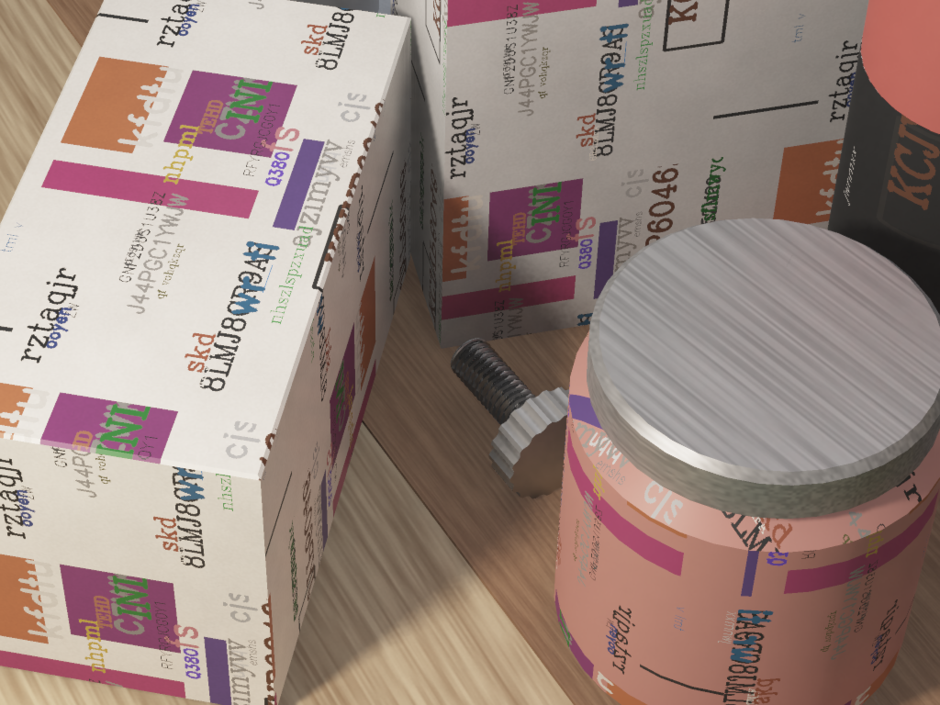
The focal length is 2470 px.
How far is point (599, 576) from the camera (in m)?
0.555
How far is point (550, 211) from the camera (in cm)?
63.3
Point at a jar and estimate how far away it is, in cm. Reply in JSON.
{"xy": [749, 469], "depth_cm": 50.9}
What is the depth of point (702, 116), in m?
0.621
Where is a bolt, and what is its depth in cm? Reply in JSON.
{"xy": [520, 418], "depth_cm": 61.1}
